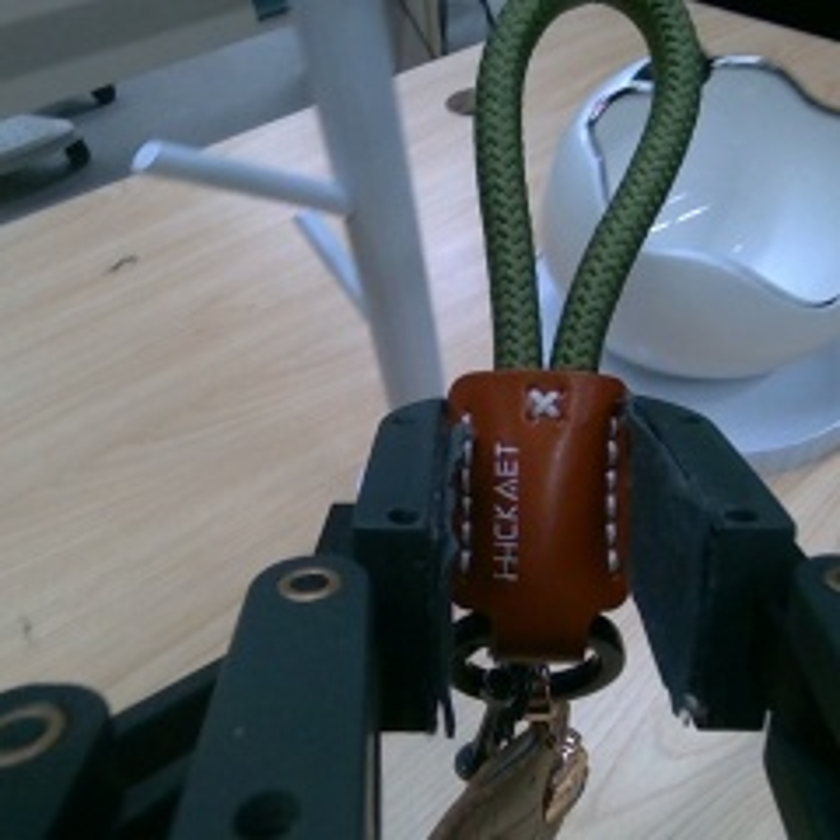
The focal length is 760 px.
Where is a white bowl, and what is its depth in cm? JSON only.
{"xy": [768, 250], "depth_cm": 32.7}
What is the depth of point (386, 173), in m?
0.18
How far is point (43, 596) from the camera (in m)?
0.27
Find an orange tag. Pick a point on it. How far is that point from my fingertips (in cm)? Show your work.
Where the fingertips would meet: pixel (527, 470), depth ≈ 11.4 cm
Orange tag: pixel (540, 467), depth ≈ 9.9 cm
Ahead = object depth - fingertip depth = 9.9 - 11.4 = -1.5 cm
Right of the fingertips ≈ 0.1 cm
Down from the fingertips ≈ -0.1 cm
Total distance = √(ahead² + right² + down²) = √((-1.5)² + 0.1² + (-0.1)²) = 1.5 cm
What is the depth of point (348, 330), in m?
0.37
